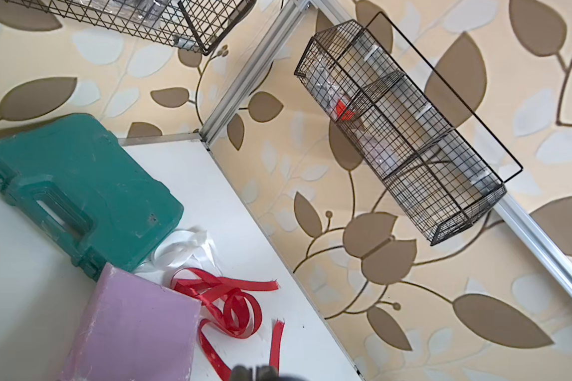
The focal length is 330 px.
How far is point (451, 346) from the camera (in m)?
0.67
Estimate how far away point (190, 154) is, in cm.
79.0
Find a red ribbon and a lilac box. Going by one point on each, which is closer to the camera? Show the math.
Red ribbon: pixel (211, 288), depth ~ 56.4 cm
Lilac box: pixel (124, 376), depth ~ 36.4 cm
Compare the depths: 36.4 < 56.4
Answer: lilac box
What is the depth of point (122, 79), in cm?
58.6
